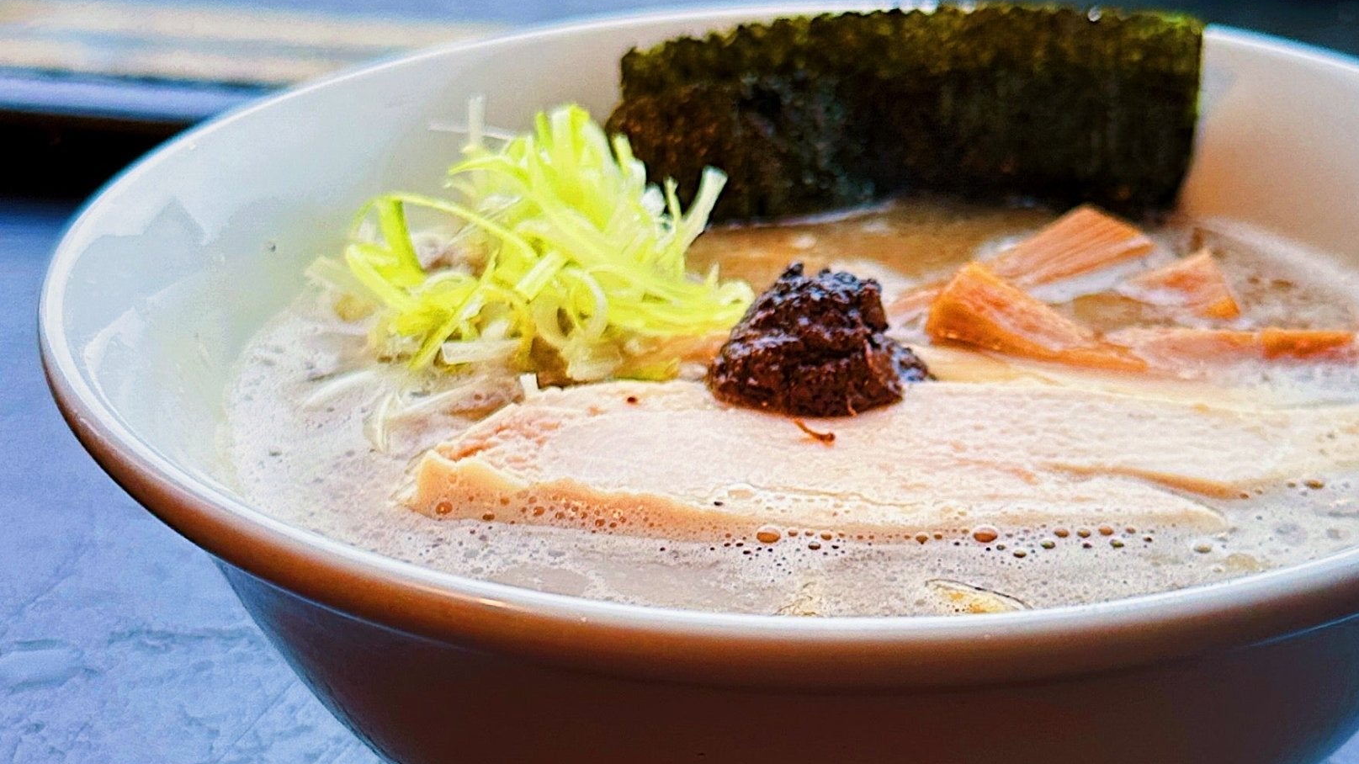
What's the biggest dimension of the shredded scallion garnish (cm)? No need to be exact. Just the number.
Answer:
7
